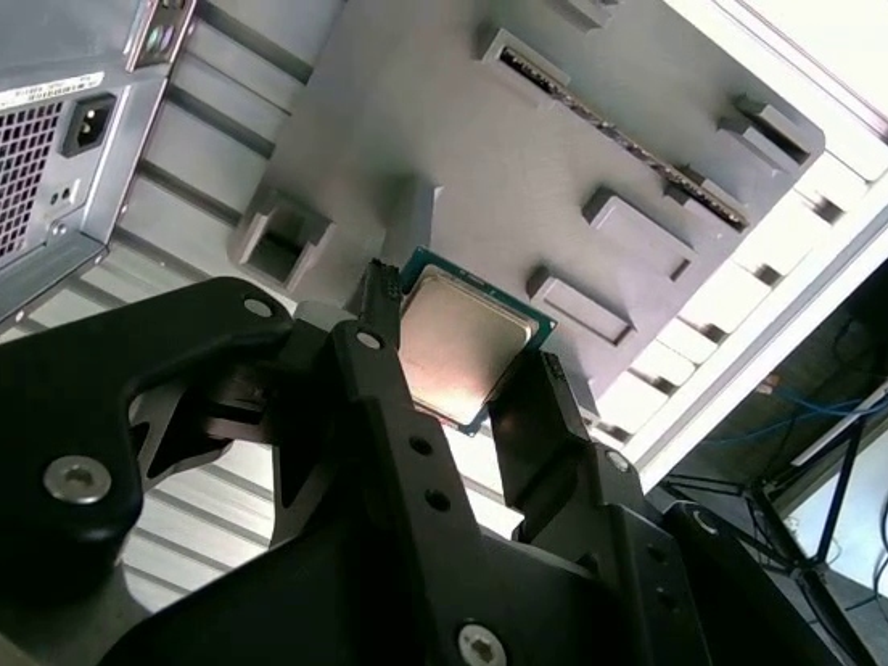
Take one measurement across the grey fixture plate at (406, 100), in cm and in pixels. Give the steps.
Actual size ≈ 20.7 cm
Edges: (303, 94), (736, 232)
Size in the image = √((736 − 303)² + (232 − 94)²) = 454 px
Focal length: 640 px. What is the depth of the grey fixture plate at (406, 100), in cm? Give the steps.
Distance = focal length × actual size ÷ size in the image = 640 × 20.7 ÷ 454 = 29.2 cm
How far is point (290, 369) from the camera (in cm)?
10.6
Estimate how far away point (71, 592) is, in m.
0.07
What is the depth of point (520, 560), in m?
0.09
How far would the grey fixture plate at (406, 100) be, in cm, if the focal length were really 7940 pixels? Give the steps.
Distance = focal length × actual size ÷ size in the image = 7940 × 20.7 ÷ 454 = 362.0 cm
